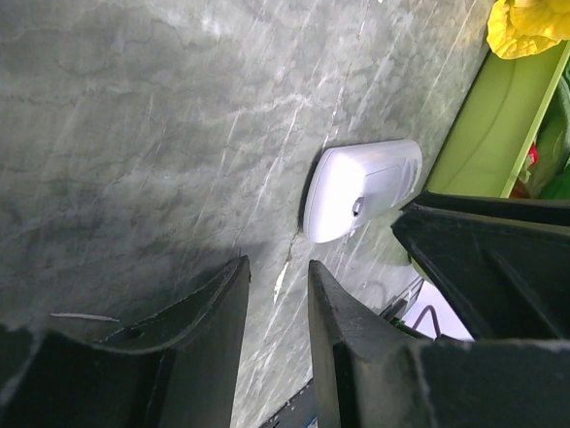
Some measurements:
> Nearer to camera: the spot at [501, 71], or the spot at [49, 308]?
the spot at [49, 308]
> The spot at [141, 179]: more than 200 mm from the lens or not? True or false?
false
> I want to know how far the spot at [49, 308] is from the spot at [84, 291].
roughly 9 mm
> Under 40 mm from the camera, the spot at [84, 291]? True or false?
false
> Q: distance between the spot at [501, 71] and the spot at [141, 179]?
roughly 450 mm
> In this picture, how far from the camera is the spot at [66, 413]?
roughly 35 mm
